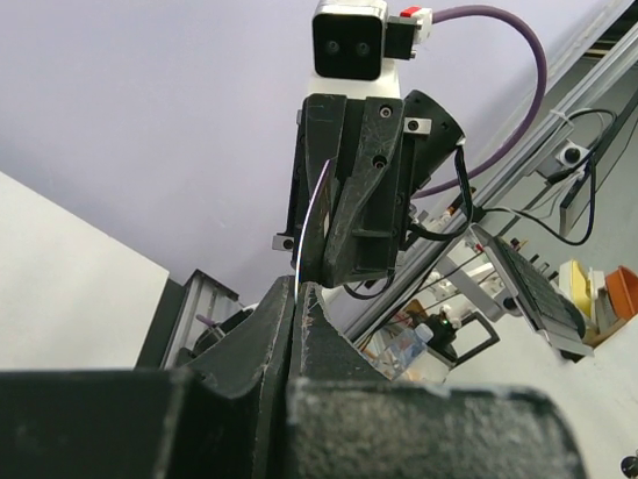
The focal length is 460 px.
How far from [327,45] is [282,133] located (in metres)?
0.475

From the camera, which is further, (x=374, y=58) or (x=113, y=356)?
(x=113, y=356)

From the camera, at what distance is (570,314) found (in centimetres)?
84.2

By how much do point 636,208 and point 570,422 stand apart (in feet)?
4.572

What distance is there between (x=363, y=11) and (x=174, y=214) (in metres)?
0.586

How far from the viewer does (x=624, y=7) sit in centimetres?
69.0

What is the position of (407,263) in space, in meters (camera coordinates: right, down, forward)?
(0.159, 0.043, 0.827)

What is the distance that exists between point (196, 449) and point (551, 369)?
2.870 metres

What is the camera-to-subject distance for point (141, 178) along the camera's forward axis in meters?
0.737

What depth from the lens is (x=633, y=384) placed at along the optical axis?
2.135 m

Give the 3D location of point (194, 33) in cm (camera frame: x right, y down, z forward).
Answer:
(-18.2, -30.2, 66.1)

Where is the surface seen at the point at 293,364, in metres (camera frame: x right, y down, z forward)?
(-0.005, 0.022, 0.081)

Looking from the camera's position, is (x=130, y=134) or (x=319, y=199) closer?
(x=319, y=199)

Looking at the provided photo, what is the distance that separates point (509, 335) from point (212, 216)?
256.2cm

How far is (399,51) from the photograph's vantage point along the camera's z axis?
0.883 feet

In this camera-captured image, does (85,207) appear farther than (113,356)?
Yes

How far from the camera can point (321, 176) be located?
0.222 m

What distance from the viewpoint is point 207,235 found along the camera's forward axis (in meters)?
0.788

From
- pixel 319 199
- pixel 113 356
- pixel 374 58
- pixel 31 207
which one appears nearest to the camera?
pixel 319 199

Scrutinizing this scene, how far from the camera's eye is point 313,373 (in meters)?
0.076

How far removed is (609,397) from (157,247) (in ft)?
7.551

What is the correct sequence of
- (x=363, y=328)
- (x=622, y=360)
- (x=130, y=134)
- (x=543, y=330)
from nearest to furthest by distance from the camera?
1. (x=543, y=330)
2. (x=130, y=134)
3. (x=363, y=328)
4. (x=622, y=360)

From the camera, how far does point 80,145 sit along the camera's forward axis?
2.319ft
